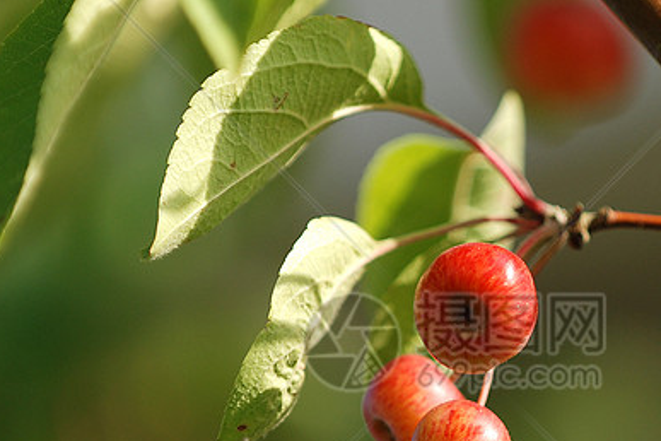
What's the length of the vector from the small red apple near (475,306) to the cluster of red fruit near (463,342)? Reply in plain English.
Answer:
Estimated: 0.6 centimeters.
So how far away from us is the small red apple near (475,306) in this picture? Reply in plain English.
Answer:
I'd say 19.8 centimeters.
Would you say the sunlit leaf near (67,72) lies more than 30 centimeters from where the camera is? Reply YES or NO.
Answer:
NO
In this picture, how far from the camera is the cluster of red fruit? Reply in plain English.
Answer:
I'd estimate 20.2 centimeters.
